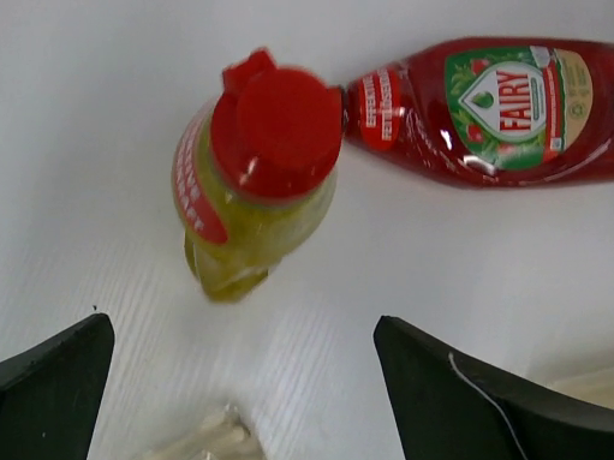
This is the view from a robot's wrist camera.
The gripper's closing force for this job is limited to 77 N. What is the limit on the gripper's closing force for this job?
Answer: The closing force is limited to 77 N.
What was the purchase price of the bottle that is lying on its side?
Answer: The purchase price cannot be determined from the photo.
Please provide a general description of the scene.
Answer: Two bottles are on a pale surface: one is upright with a red cap and a yellowish-green body, and the other is dark red and lies on its side with a green label. Two dark gripper fingers are visible at the lower edge of the view. Some pale objects are also partly visible near the bottom and at the lower right.
